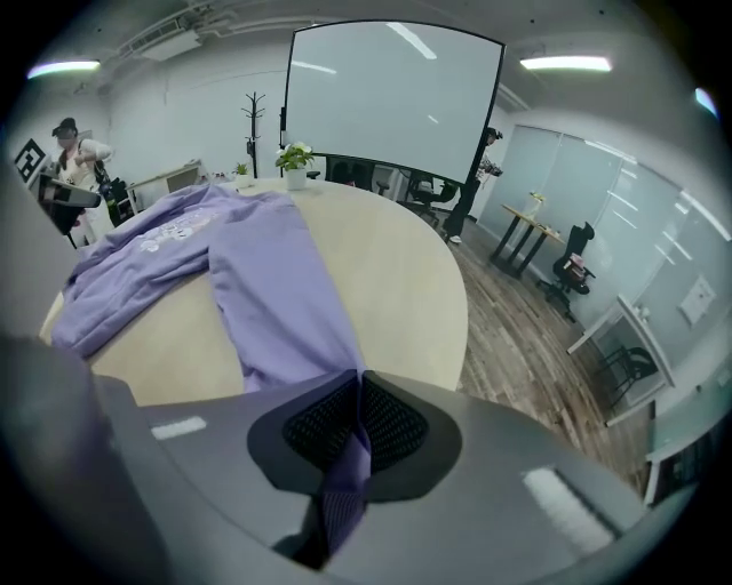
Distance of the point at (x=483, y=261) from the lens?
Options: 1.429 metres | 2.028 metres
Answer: 2.028 metres
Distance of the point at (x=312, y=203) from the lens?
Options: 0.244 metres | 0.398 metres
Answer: 0.398 metres
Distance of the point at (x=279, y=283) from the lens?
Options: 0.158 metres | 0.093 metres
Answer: 0.158 metres
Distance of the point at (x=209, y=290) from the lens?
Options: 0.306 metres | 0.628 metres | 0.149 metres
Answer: 0.149 metres
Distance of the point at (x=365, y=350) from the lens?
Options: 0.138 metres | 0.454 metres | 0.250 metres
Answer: 0.138 metres
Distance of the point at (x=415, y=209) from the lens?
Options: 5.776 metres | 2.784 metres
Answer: 2.784 metres
